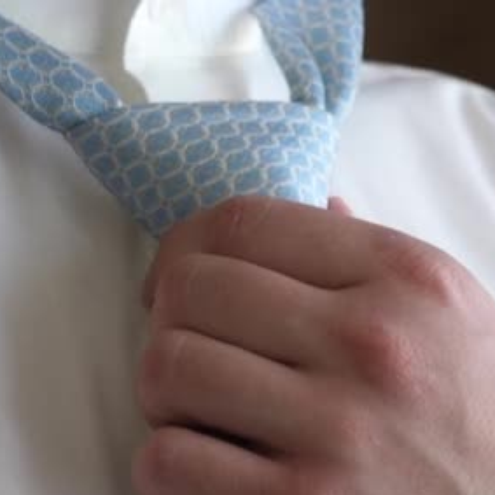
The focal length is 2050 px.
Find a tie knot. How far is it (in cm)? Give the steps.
Position in the image: (207, 154)
Edge pixels: (84, 161), (333, 151)
Apparent span = √((333 - 84)² + (161 - 151)²) = 249 px
True span ≈ 4.9 cm
Depth = focal length · true span / apparent span = 2050 · 4.9 / 249 = 40.3 cm
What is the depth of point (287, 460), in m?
0.362
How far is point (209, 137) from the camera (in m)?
0.404
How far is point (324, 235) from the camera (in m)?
0.380
